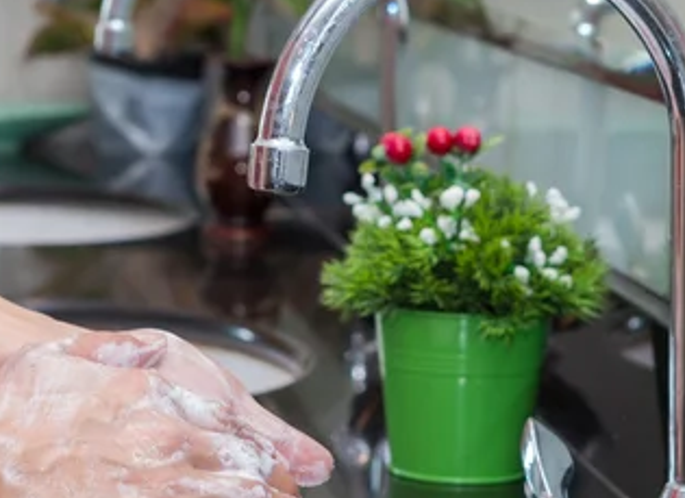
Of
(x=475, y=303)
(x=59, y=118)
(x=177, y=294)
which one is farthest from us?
(x=59, y=118)

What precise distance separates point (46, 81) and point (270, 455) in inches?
82.7

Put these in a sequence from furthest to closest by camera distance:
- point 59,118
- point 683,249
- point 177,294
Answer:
point 59,118 → point 177,294 → point 683,249

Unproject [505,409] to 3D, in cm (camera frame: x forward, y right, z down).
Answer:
(139, 11, 10)

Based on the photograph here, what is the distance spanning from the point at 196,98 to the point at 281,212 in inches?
18.3

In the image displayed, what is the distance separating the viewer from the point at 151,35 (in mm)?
3111

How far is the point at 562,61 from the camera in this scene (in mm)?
1699

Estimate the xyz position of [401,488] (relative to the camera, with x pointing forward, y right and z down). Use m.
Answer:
(1.41, 0.04, 0.16)

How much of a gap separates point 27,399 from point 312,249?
1277mm

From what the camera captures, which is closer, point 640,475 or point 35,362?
point 35,362

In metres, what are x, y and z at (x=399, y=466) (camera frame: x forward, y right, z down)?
(1.44, 0.04, 0.15)

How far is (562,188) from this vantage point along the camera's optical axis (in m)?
1.70

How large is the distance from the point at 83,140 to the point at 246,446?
2097 mm

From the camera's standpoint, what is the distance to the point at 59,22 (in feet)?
10.0

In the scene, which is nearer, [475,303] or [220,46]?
[475,303]

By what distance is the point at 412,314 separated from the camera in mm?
1369

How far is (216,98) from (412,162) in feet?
3.65

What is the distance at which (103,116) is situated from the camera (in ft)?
9.98

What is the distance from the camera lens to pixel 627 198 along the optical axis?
154cm

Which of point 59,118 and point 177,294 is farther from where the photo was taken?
point 59,118

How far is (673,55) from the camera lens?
3.53 ft

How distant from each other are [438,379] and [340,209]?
1.11 m

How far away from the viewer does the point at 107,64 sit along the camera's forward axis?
298cm
